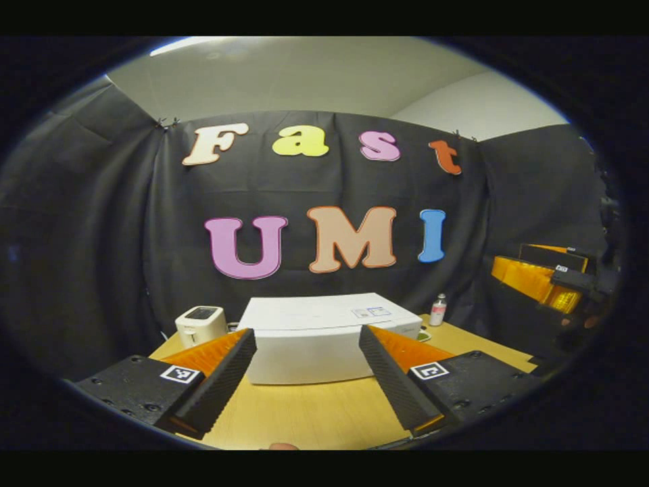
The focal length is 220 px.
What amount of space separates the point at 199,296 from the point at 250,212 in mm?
400

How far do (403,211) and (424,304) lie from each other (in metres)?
0.423

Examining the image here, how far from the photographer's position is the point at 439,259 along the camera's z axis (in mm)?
824

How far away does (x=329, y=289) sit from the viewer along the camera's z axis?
0.759 metres

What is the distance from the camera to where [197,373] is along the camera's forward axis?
5.5cm

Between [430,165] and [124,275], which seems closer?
[124,275]

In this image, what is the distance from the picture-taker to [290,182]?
2.345ft

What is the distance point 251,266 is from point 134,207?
1.782 ft

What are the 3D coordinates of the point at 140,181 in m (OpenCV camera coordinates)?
(-0.703, -0.285, 0.577)

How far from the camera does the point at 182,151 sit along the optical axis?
629 mm

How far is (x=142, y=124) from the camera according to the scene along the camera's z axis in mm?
510

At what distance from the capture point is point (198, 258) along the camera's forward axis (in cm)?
66.7

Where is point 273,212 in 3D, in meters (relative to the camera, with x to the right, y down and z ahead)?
(-0.171, -0.122, 0.708)

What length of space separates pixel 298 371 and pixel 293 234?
0.493m

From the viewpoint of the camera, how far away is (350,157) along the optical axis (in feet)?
2.459

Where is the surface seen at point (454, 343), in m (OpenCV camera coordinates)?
(0.413, 0.342, 0.510)

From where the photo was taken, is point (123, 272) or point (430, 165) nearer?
point (123, 272)

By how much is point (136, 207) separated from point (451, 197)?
4.335 feet

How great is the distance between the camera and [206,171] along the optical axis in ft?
2.149

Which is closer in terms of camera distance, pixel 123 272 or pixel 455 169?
pixel 123 272

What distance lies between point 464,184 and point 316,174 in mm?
704
